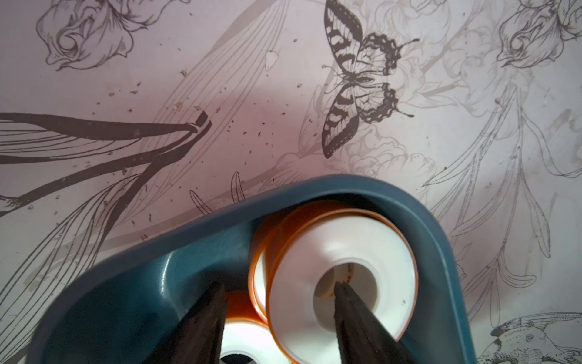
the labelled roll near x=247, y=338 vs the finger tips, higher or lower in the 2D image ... lower
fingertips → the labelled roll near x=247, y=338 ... 39 mm
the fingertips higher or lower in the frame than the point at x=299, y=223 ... lower
